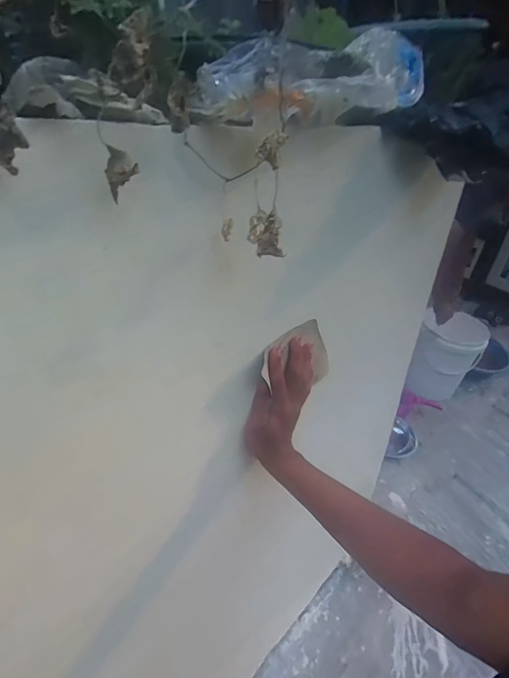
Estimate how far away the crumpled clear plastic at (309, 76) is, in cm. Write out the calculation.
Endpoints: (196, 88), (423, 72)
Physical size: about 19.5 cm
Size in pixels = sqrt((423 - 196)^2 + (88 - 72)^2) = 228 px
Focal length: about 380 px
Distance = focal length * physical size / size in pixels = 380 * 19.5 / 228 = 32.5 cm
